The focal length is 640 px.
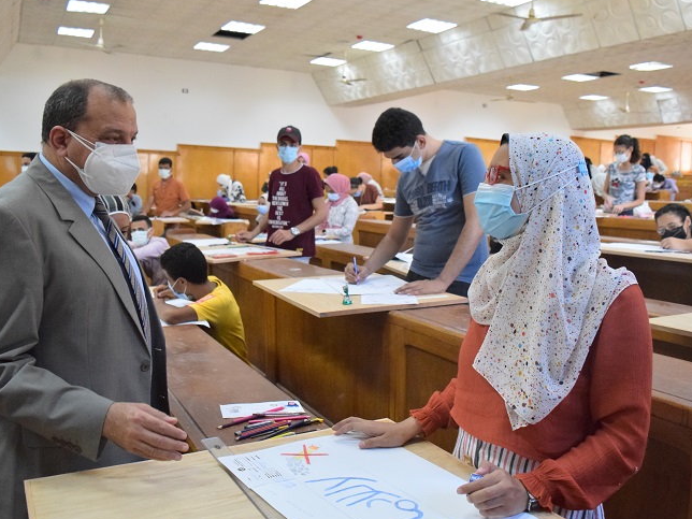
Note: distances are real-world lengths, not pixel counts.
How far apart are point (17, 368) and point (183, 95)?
13.3 m

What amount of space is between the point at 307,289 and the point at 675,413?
1.56 metres

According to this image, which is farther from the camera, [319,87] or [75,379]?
[319,87]

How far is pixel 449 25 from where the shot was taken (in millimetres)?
10735

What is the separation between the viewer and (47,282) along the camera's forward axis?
46.8 inches

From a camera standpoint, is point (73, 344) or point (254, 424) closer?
point (73, 344)

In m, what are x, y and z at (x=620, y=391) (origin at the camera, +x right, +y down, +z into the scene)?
(0.48, 0.23, 1.15)

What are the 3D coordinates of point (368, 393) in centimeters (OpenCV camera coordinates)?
(10, 60, 289)

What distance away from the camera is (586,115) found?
1807 cm

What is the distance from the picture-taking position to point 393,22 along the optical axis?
10.4m

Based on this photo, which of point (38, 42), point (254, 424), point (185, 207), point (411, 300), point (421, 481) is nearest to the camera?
point (421, 481)

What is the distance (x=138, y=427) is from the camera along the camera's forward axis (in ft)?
3.62

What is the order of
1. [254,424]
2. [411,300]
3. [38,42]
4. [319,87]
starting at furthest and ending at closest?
[319,87] > [38,42] > [411,300] > [254,424]

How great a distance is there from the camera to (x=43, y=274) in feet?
3.84

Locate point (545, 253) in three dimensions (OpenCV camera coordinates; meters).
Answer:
(0.38, -0.01, 1.23)

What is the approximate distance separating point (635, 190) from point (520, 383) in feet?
23.0

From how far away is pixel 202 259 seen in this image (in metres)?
3.19

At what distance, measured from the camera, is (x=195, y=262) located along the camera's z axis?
10.4ft

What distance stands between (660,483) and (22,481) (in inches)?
56.9

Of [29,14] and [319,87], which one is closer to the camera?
[29,14]

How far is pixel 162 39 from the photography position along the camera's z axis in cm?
1166

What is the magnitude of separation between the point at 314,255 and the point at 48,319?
3.59 m

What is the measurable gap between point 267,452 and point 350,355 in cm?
178
